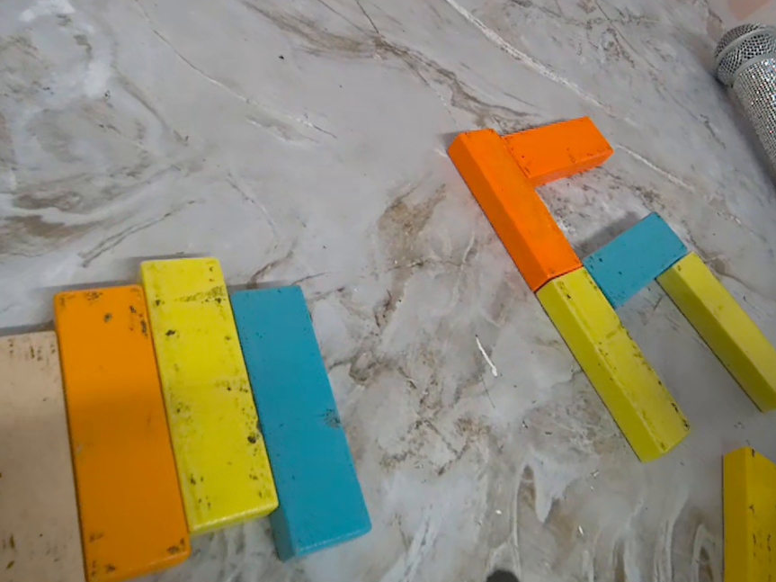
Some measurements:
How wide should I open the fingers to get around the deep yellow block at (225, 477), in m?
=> The deep yellow block at (225, 477) has a width of 0.028 metres.
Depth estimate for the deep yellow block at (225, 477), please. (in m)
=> Seen from the camera, the deep yellow block at (225, 477) lies at a depth of 0.192 metres.
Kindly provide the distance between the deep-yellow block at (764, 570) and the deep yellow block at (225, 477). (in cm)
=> As the crow flies, the deep-yellow block at (764, 570) to the deep yellow block at (225, 477) is 24.1 centimetres.
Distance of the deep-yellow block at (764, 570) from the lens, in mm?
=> The distance between the lens and the deep-yellow block at (764, 570) is 265 millimetres.
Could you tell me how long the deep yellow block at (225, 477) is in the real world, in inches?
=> The overall length of the deep yellow block at (225, 477) works out to 3.5 inches.
